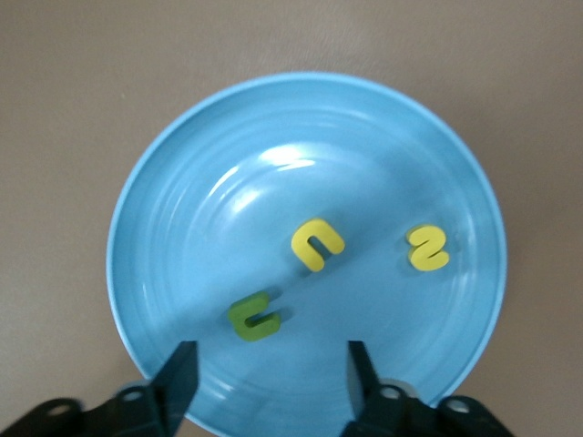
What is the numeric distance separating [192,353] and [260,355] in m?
0.057

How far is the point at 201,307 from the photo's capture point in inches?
7.55

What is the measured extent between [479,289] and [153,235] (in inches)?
6.74

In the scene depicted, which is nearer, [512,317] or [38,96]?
[38,96]

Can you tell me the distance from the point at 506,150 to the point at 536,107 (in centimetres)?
2.6

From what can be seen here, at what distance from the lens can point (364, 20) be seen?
0.572 feet

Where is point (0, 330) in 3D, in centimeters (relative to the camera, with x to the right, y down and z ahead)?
(-16.7, 6.1, 19.9)

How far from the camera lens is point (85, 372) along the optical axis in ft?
0.673

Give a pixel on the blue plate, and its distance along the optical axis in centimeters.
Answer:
(182, 182), 17.8 centimeters

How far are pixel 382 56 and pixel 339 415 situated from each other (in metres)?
0.196

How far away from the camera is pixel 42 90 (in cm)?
17.7

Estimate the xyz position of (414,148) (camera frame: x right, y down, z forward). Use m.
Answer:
(0.059, -0.036, 0.172)

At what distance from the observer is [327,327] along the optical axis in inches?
7.70

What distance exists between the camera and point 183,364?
0.138 meters

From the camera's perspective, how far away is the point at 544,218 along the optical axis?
19.4cm

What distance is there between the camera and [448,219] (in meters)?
0.181

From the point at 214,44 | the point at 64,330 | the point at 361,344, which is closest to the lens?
the point at 361,344

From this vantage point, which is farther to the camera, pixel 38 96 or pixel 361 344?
pixel 38 96
